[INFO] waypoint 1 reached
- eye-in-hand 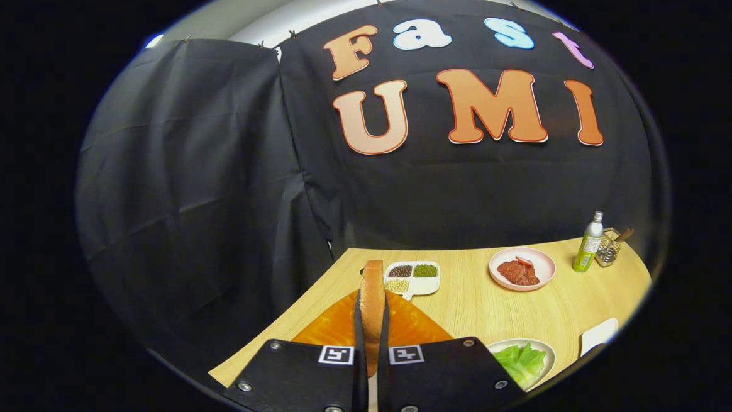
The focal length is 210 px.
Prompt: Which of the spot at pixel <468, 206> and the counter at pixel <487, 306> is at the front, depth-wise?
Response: The counter at pixel <487, 306>.

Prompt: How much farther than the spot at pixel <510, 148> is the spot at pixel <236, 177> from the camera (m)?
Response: 0.143m.

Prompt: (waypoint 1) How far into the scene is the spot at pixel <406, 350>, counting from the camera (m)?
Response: 0.065m.

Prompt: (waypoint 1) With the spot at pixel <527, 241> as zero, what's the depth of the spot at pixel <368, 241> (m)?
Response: 0.406m.

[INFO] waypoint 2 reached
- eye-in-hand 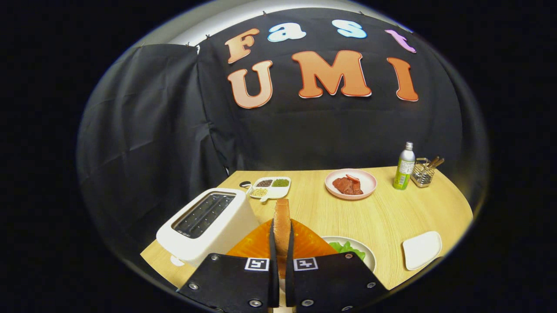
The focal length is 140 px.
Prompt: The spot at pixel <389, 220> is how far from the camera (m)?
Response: 0.289m.

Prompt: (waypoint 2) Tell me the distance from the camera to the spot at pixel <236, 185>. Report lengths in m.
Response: 0.649m.

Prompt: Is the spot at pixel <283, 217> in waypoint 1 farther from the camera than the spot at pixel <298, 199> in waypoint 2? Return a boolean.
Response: True

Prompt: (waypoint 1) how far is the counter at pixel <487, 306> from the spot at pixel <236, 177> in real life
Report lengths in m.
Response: 0.947m.

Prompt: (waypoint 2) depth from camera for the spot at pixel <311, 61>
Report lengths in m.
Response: 0.536m.

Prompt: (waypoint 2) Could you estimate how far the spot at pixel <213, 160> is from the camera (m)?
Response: 0.968m.

